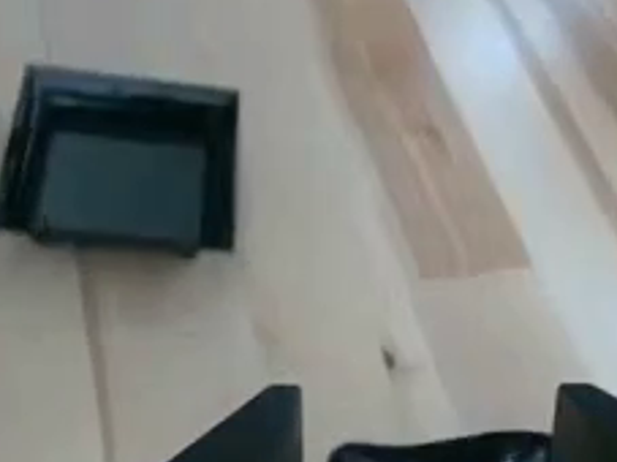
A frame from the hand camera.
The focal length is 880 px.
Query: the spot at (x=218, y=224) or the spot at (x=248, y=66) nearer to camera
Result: The spot at (x=218, y=224) is closer to the camera.
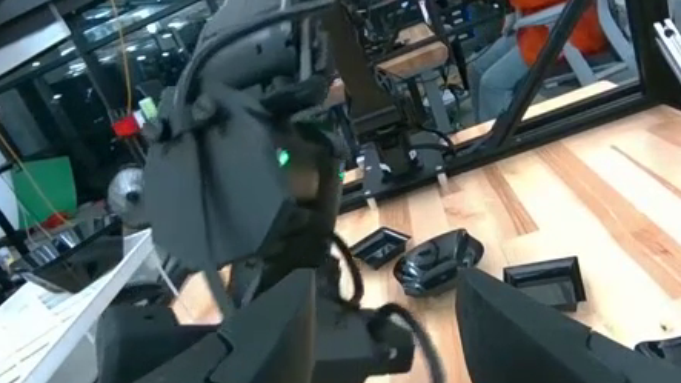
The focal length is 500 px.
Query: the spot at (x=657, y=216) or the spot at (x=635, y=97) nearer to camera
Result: The spot at (x=657, y=216) is closer to the camera.
